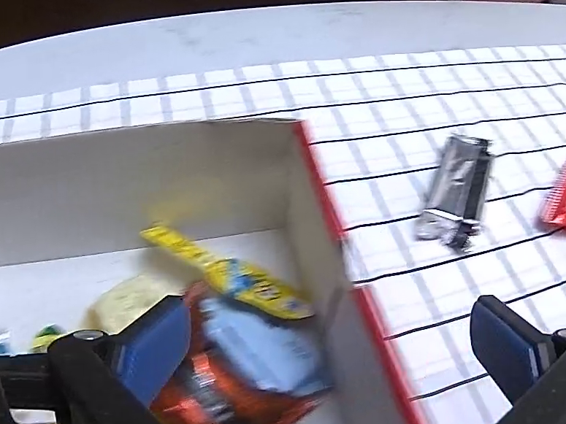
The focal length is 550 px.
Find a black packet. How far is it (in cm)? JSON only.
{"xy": [458, 192], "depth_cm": 42.9}
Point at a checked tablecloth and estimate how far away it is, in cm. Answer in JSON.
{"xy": [520, 82], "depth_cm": 59.1}
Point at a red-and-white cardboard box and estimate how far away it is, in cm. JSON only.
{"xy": [96, 192], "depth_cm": 32.3}
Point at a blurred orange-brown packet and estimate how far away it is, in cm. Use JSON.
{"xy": [220, 389], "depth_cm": 24.5}
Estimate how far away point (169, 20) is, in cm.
57.9
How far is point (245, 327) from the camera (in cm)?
31.2
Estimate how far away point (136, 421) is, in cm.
6.9
